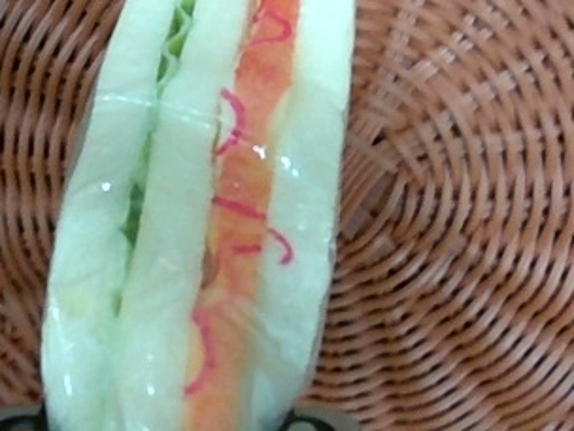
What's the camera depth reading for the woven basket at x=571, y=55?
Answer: 192 mm.
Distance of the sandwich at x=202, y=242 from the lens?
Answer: 122 mm.
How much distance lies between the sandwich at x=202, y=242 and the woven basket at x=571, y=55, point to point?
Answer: 121 mm.
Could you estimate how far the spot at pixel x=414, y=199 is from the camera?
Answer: 210 mm.
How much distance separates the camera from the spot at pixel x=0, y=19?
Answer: 198 mm.
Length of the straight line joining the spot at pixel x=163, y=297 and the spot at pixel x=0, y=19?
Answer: 121 mm.
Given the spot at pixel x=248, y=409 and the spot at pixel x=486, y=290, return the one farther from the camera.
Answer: The spot at pixel x=486, y=290.
